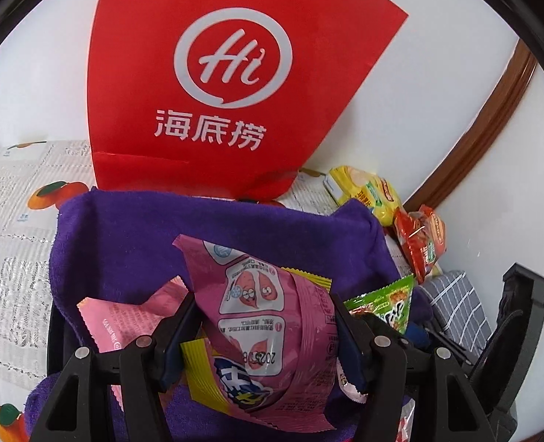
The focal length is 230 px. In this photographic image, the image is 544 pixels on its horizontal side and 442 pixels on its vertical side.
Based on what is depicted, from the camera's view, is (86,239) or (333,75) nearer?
(86,239)

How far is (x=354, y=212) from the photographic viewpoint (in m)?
0.284

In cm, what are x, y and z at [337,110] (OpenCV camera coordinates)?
(6.2, -10.4, 18.7)

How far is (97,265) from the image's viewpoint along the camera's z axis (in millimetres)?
134

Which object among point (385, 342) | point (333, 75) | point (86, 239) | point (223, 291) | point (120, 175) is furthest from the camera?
point (120, 175)

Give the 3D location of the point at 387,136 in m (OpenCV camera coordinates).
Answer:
(0.225, -0.167, 0.378)

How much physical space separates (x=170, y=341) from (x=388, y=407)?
0.253 ft

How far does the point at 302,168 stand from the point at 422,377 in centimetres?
36.1

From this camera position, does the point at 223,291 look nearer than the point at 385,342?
No

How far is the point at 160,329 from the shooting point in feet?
0.249

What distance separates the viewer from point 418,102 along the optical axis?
31.7 centimetres

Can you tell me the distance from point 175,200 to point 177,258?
4.9 centimetres

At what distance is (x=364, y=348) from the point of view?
0.225ft

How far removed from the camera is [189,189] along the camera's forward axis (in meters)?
0.223

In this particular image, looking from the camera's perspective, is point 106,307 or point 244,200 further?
point 244,200

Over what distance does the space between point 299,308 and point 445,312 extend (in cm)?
30.3

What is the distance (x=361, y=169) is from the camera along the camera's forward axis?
434 millimetres

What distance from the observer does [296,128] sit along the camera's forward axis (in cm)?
19.5

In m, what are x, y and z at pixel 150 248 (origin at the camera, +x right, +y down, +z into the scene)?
(-0.100, 0.021, 0.168)

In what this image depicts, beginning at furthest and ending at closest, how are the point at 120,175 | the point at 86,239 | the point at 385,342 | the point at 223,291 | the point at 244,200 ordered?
1. the point at 244,200
2. the point at 120,175
3. the point at 86,239
4. the point at 223,291
5. the point at 385,342

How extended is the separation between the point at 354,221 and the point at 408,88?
0.276 meters

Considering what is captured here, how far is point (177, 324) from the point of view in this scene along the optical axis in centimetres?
8.0

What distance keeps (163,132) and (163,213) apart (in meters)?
0.070
